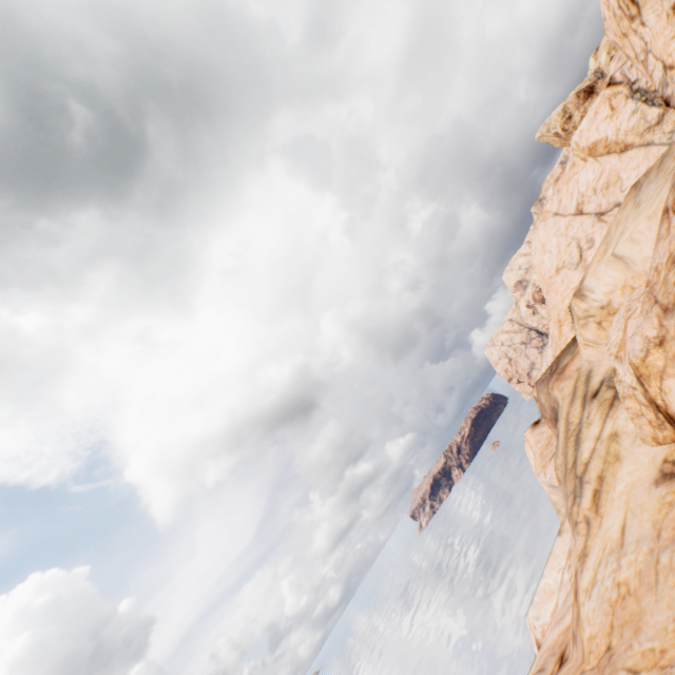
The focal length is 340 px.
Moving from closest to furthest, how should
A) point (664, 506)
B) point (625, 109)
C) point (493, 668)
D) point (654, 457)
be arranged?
point (664, 506)
point (654, 457)
point (625, 109)
point (493, 668)

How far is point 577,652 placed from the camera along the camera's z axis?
6691 millimetres

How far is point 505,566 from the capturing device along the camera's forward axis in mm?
71188

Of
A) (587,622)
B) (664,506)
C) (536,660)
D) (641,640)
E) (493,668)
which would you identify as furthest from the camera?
(493,668)

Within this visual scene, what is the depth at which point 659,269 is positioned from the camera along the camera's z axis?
21.0 ft

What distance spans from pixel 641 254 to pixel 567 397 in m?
6.01

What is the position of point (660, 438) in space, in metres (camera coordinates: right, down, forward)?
(6.65, 2.07, 6.95)

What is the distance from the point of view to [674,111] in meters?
13.6

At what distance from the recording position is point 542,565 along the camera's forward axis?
58125 millimetres

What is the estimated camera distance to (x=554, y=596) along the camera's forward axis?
52.5ft

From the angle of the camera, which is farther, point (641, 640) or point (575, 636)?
point (575, 636)

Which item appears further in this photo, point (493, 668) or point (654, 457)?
point (493, 668)

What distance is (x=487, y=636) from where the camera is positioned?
200ft

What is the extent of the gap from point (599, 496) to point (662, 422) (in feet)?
9.26

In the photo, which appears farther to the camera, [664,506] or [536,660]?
[536,660]

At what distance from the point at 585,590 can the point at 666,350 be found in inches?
200

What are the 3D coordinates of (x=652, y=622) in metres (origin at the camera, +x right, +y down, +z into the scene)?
(4.35, 3.94, 4.66)

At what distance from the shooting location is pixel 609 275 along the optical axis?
858 cm

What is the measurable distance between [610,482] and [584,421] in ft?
8.07

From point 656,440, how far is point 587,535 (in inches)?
116

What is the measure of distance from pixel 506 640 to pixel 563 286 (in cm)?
6350

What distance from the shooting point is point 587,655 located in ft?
18.7

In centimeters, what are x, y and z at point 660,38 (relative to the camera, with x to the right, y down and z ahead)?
(925, -855, 966)
